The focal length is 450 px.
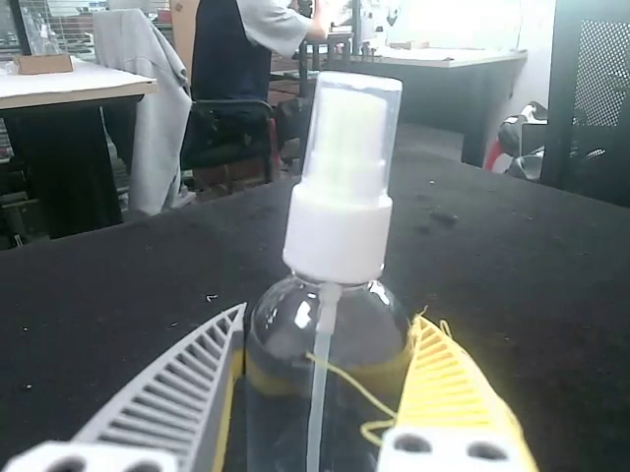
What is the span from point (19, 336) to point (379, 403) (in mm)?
222

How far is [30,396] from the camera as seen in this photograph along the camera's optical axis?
206mm

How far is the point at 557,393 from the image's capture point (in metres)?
0.202

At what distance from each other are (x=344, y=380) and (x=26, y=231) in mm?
1825

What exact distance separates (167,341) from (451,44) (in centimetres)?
252.2

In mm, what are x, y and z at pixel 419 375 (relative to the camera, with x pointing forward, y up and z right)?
(100, -32, 26)

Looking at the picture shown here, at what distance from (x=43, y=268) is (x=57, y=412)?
138 millimetres

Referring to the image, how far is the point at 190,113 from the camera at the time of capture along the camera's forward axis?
5.877 ft

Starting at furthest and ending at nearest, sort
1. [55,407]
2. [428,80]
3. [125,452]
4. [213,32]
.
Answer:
[428,80] → [213,32] → [55,407] → [125,452]

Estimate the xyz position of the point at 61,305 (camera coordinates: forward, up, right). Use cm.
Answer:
(26.8, -4.5, -14.4)

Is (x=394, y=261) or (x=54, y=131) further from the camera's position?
(x=54, y=131)

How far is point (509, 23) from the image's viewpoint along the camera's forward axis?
82.67 inches

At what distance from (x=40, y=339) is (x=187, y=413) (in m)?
0.194

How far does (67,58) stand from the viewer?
152.9cm

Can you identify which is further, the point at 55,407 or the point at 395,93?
the point at 55,407

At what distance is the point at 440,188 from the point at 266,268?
0.204m

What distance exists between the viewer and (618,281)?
0.280m

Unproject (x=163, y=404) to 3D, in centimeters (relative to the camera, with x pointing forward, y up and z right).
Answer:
(8.8, -3.4, -2.7)

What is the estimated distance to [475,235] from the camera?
0.335m

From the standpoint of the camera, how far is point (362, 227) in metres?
0.096

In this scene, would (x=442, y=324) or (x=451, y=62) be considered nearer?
(x=442, y=324)

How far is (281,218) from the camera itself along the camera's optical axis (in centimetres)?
36.7

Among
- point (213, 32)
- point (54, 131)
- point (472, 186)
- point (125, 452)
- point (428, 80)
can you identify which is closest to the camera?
point (125, 452)
